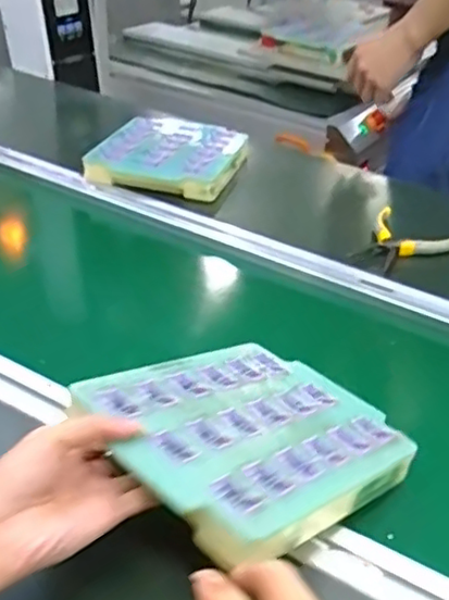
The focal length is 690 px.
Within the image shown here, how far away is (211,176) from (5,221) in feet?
3.483

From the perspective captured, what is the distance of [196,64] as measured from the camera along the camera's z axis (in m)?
1.457

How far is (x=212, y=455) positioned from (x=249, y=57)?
111.3cm

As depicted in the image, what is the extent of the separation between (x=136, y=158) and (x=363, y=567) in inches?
25.84

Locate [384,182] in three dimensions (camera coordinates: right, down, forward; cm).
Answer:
(25.0, -18.3, 108.2)

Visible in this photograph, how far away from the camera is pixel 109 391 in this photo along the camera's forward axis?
482 mm

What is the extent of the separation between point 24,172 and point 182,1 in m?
1.270

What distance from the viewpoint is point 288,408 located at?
0.520 meters

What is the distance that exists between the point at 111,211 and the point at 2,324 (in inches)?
43.10

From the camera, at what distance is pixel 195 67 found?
146.5 centimetres

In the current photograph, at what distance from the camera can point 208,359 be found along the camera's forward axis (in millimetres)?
558

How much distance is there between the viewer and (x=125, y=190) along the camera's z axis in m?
0.931

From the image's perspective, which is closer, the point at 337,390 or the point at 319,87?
the point at 337,390

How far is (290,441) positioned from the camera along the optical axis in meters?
0.473

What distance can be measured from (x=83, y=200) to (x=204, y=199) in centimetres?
16.5

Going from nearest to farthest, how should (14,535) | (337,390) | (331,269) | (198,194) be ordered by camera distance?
(14,535) < (337,390) < (331,269) < (198,194)

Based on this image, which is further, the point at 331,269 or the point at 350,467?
the point at 331,269

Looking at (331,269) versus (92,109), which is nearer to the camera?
(331,269)

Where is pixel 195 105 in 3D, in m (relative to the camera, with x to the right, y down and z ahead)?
(-0.055, -0.375, 1.398)

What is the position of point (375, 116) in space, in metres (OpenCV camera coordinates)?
(0.281, -0.336, 1.294)

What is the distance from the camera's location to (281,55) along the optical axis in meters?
1.344

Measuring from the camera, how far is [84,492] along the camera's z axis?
42.9 centimetres

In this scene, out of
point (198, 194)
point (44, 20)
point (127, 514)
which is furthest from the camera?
point (44, 20)
